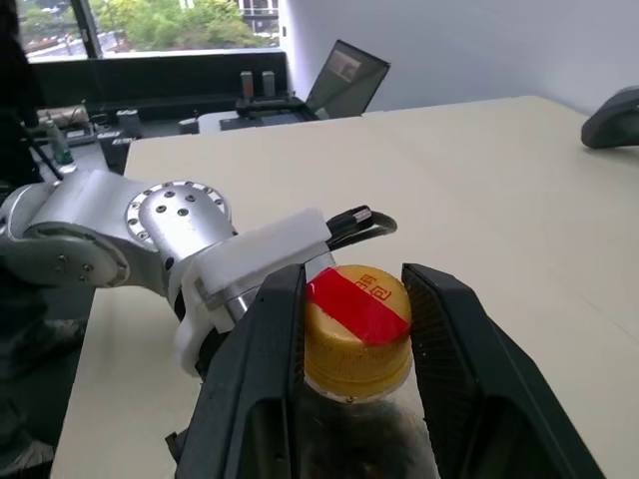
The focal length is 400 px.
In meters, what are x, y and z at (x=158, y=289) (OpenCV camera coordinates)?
(-0.090, 0.030, 0.229)

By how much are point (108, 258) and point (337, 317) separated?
17.7 centimetres

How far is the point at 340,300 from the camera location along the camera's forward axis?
3.48 inches

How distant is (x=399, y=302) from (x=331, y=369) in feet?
0.07

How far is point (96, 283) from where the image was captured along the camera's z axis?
232 mm

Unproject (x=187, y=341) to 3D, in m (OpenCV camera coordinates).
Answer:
(-0.053, 0.044, 0.166)

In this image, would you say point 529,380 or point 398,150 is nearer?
point 529,380

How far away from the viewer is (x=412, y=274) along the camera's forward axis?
3.61 inches

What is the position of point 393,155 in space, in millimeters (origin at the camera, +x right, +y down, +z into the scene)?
(112, -115, 545)

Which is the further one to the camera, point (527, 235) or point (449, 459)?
point (527, 235)

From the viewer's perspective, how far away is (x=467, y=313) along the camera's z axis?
0.240ft

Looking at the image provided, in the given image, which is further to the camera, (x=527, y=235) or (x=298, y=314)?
(x=527, y=235)

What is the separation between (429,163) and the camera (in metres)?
0.53

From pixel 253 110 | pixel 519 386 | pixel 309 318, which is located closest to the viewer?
pixel 519 386

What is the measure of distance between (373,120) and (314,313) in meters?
0.62

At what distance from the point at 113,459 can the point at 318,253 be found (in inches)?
7.05

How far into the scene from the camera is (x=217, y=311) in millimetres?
142

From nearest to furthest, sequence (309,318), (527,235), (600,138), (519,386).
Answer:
1. (519,386)
2. (309,318)
3. (527,235)
4. (600,138)

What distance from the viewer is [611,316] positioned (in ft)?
0.98

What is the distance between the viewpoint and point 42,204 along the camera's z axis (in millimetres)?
231

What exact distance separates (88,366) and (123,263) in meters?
0.10

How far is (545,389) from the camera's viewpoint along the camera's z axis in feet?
0.20

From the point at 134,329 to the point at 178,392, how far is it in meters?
0.07
